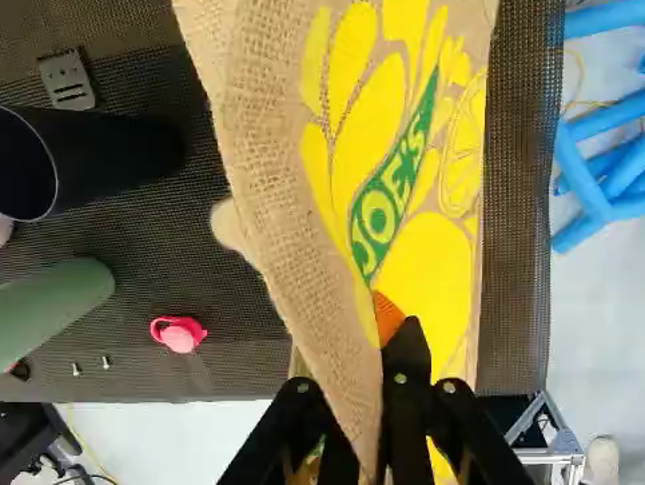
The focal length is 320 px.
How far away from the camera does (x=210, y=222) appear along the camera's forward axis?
44.0cm

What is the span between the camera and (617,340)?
38.01 inches

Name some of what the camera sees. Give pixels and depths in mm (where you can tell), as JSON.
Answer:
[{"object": "black cup", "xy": [68, 159], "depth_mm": 270}, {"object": "bag", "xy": [335, 79]}]

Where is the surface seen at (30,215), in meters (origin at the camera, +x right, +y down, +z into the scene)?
(-0.232, -0.021, 0.292)

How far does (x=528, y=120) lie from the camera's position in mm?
308

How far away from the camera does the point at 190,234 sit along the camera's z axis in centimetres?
45.3

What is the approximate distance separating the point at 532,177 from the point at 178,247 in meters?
0.452

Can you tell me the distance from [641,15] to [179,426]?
215.6cm

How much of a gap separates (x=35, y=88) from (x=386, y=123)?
0.486m

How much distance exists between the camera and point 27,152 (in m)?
0.319

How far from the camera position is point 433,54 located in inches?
6.76

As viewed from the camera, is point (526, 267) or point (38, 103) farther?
point (38, 103)

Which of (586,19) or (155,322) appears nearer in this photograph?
(155,322)

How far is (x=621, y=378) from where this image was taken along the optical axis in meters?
1.003

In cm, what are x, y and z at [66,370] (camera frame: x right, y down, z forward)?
(-43.5, 22.2, 61.1)

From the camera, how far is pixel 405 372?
0.128 metres

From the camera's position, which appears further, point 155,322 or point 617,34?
point 617,34

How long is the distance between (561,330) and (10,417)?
2.404 meters
